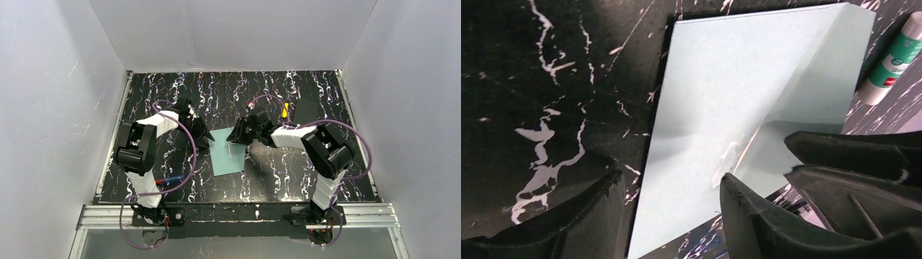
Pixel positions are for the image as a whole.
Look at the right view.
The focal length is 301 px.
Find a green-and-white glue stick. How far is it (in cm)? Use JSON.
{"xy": [899, 55], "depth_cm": 23.0}
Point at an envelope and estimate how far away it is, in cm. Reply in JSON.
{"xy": [720, 81], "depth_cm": 14.4}
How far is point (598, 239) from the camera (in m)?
0.100
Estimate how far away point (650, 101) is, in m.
0.129
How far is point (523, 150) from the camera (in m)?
0.109
